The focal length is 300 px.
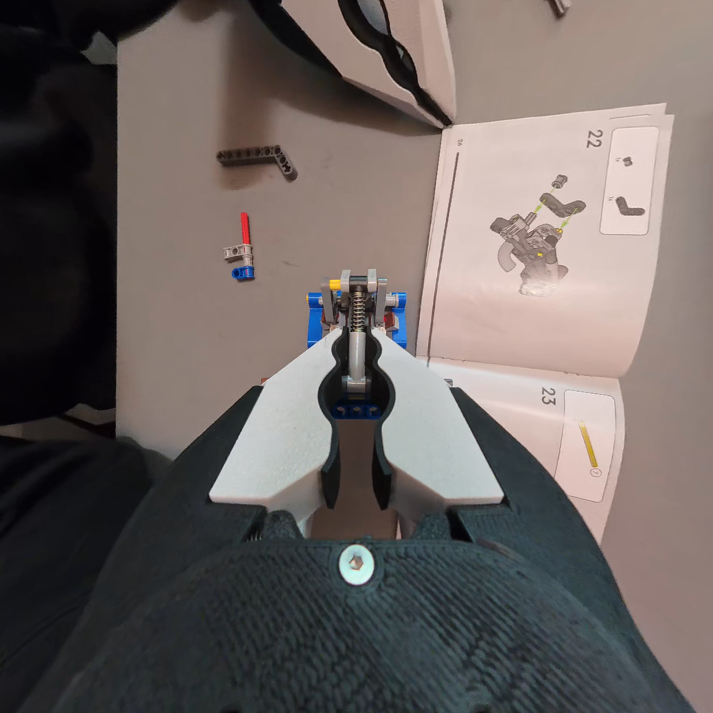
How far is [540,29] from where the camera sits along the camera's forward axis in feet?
0.521

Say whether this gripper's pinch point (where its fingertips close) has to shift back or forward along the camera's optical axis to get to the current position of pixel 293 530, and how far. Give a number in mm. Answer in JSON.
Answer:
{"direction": "back", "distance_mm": 95}

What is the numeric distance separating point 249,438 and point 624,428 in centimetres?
17.0

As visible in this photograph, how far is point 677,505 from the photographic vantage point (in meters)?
0.148

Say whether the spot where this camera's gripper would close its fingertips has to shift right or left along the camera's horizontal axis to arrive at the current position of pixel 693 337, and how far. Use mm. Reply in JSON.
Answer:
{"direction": "right", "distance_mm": 162}

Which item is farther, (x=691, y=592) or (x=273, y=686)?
(x=691, y=592)

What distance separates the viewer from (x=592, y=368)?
0.154m

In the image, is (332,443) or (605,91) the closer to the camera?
(332,443)

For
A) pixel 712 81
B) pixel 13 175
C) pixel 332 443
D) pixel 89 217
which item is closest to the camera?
pixel 332 443

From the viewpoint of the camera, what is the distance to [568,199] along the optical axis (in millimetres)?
151

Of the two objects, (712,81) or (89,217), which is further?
(89,217)

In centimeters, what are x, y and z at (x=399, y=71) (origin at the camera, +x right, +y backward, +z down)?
(2.3, -16.0, -15.2)

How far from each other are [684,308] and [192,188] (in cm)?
32.3

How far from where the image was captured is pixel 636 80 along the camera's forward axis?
0.147 metres

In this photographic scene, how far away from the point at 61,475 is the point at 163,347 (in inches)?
4.53

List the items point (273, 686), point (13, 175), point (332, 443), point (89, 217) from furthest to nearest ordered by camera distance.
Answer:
point (89, 217), point (13, 175), point (332, 443), point (273, 686)

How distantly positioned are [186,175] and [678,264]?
0.321m

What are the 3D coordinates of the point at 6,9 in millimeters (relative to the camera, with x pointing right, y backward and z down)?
(-281, -240, -279)

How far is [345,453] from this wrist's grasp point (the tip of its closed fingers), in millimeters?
97

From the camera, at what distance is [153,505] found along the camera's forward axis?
0.062 meters

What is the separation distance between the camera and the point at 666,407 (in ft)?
0.486

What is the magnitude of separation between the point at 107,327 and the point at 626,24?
16.19 inches

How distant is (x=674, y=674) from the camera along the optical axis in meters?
0.151

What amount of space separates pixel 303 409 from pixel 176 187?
0.254 meters

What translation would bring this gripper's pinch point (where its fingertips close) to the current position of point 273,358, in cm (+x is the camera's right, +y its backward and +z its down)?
(-6.1, -6.8, 1.6)

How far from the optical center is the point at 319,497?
73mm

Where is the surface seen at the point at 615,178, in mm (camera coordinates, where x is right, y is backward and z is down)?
(126, -146, -87)
